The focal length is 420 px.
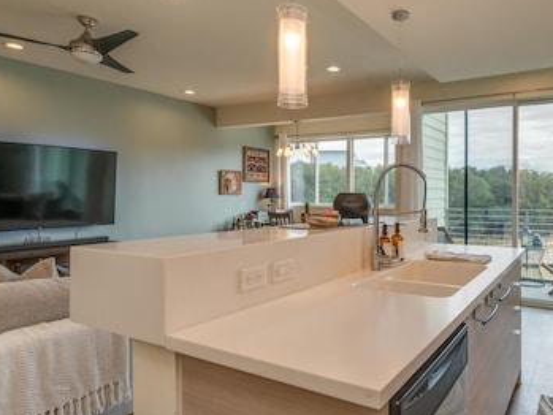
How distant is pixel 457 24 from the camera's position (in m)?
2.77

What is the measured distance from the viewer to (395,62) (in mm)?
4297

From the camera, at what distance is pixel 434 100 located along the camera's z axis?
4756mm

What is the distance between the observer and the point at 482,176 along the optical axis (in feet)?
15.0

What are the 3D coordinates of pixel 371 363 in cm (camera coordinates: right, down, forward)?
(22, 36, 93)

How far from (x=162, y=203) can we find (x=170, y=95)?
5.22 ft

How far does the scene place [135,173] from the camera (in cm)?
630

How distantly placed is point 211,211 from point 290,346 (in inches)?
248

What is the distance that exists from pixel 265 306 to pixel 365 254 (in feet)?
2.64

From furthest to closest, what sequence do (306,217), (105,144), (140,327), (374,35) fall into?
(105,144) → (374,35) → (306,217) → (140,327)

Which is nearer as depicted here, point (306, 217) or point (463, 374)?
point (463, 374)

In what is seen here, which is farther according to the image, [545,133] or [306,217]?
[545,133]

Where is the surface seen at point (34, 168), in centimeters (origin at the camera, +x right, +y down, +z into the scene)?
(-260, -44, 532)

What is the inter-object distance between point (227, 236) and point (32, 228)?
177 inches

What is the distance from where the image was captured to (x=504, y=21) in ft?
8.74

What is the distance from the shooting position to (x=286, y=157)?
8.14m

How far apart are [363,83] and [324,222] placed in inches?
149

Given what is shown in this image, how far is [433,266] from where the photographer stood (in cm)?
223

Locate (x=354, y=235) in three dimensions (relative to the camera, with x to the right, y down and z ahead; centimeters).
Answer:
(39, 13, 197)

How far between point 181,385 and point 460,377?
2.73 feet

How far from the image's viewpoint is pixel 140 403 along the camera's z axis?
133 centimetres

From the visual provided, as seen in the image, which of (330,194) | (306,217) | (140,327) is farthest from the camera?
(330,194)
